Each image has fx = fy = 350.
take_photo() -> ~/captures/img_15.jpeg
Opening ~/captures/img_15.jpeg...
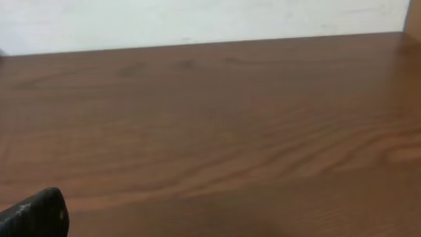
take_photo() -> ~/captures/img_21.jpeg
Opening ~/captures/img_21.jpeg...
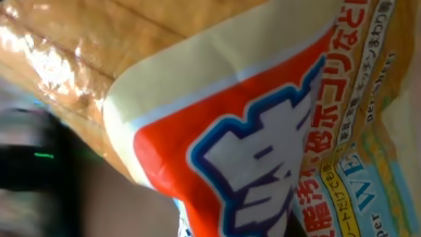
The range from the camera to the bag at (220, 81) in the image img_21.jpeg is 62 mm.
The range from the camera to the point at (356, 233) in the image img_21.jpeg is 106 mm.
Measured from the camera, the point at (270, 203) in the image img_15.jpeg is 305 mm away.
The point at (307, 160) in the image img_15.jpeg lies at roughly 349 mm from the camera.
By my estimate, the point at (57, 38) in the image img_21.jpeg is 71 mm from the camera.
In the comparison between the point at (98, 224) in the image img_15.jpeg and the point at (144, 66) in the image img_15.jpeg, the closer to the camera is the point at (98, 224) in the image img_15.jpeg.
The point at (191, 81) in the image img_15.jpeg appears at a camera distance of 480 mm.
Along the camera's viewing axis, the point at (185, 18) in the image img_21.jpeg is 64 mm out.
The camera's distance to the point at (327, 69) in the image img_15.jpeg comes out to 507 mm.
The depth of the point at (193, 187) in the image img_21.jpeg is 63 mm.
